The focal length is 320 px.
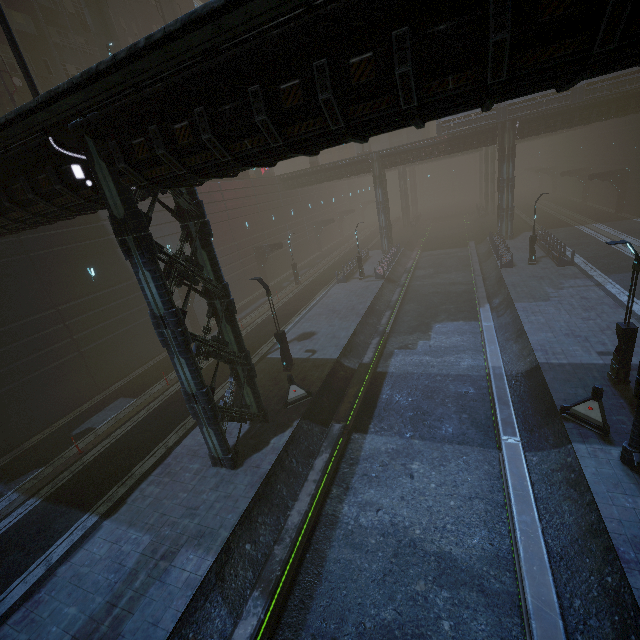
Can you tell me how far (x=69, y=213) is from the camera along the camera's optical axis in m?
10.9

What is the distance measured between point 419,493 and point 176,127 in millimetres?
12888

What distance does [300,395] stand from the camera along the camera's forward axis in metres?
15.7

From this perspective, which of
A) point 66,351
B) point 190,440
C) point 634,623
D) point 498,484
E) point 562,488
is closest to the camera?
point 634,623

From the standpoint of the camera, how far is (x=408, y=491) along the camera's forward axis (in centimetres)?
1133

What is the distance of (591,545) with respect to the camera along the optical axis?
8297 millimetres

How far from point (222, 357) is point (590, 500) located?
1222cm

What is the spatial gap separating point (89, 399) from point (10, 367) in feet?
15.4

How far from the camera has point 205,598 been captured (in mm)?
8750

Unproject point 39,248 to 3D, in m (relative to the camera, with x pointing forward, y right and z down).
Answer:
(17.84, -15.64, -3.99)

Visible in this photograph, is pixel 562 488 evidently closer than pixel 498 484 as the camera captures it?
Yes

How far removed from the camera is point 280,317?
89.8ft

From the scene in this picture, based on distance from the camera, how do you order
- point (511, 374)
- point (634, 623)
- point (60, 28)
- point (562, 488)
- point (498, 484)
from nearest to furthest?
point (634, 623) < point (562, 488) < point (498, 484) < point (511, 374) < point (60, 28)

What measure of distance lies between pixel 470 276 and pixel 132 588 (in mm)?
31738

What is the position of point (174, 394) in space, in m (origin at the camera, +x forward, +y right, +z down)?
(18.70, -8.50, 4.35)

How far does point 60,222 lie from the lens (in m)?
18.8

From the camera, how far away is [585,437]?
421 inches

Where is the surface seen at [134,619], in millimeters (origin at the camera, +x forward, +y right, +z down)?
(8297, -4810, 7765)

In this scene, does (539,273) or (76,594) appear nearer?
(76,594)

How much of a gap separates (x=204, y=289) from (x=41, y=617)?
10501 millimetres

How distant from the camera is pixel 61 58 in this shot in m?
29.2

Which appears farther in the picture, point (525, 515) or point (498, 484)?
point (498, 484)

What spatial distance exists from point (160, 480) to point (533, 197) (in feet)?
249
